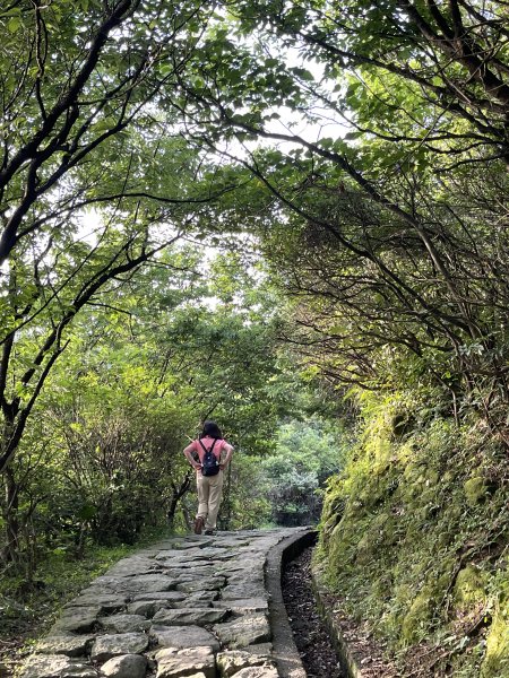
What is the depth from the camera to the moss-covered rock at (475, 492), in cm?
416.0
